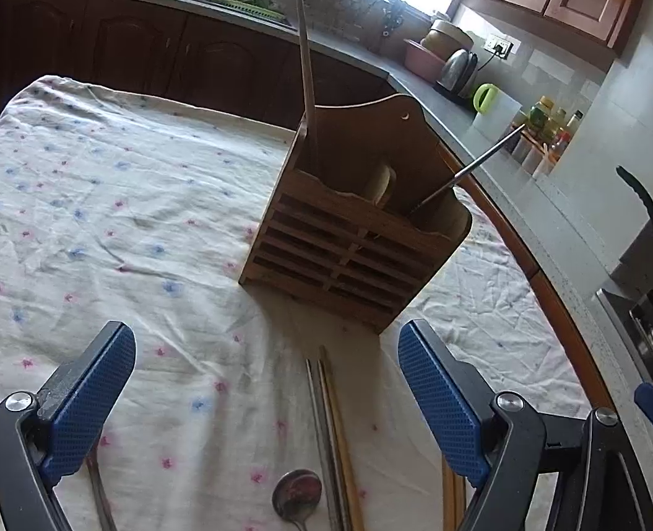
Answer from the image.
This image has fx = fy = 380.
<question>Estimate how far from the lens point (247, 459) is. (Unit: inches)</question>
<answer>8.5 in</answer>
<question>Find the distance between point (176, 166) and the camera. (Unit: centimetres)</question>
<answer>39.0 cm</answer>
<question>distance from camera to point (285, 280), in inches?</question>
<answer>12.5 in</answer>
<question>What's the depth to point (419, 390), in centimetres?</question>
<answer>10.7 cm</answer>
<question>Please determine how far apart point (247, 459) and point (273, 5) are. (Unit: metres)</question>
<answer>1.491 m</answer>
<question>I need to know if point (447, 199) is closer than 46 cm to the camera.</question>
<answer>yes</answer>
